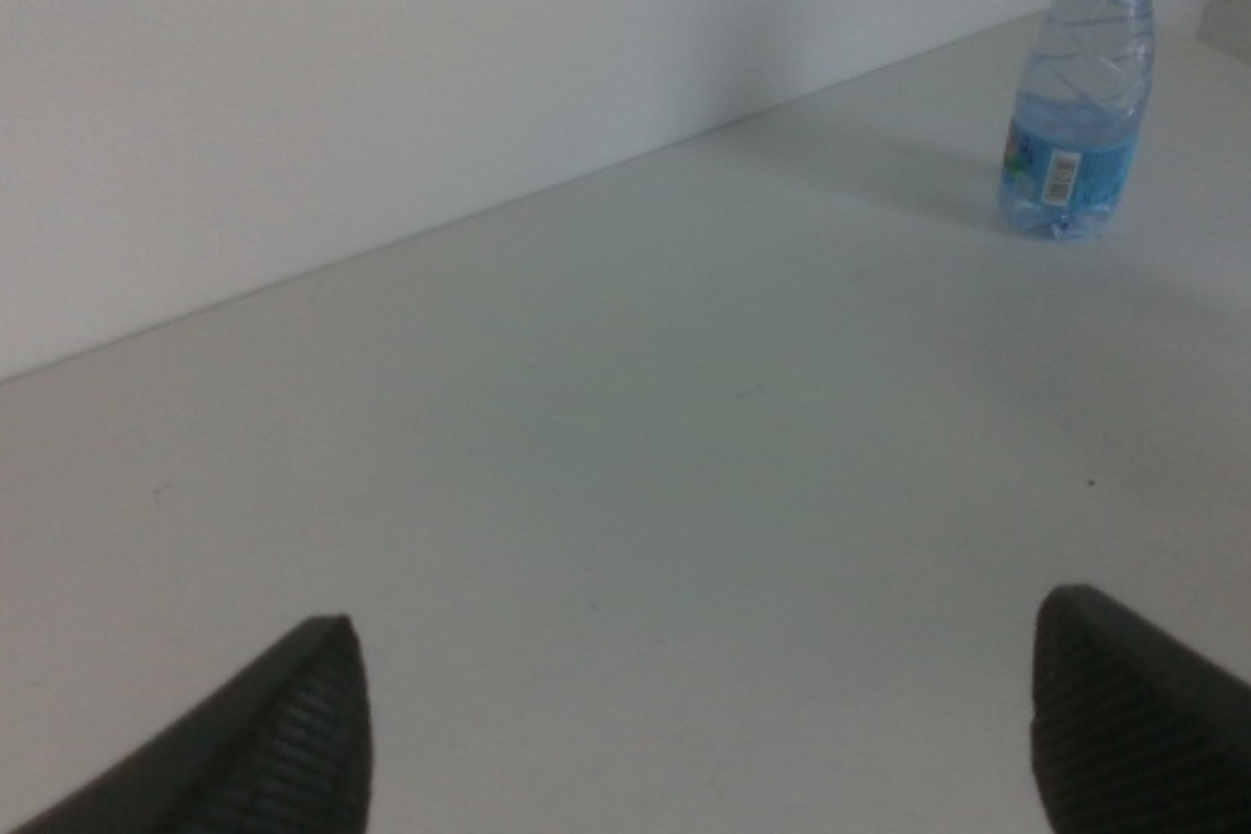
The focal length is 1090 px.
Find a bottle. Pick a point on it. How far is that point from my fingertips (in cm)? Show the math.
Where the fingertips would meet: pixel (723, 664), depth ≈ 11.9 cm
Bottle: pixel (1082, 93), depth ≈ 54.4 cm
Forward = object depth - fingertip depth = 54.4 - 11.9 = 42.5 cm
Right of the fingertips ≈ 19.1 cm
Down from the fingertips ≈ -18.1 cm
Distance = √(forward² + right² + down²) = √(42.5² + 19.1² + (-18.1)²) = 50.0 cm
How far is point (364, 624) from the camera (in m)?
0.439
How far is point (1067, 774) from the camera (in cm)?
11.0
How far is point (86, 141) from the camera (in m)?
0.499
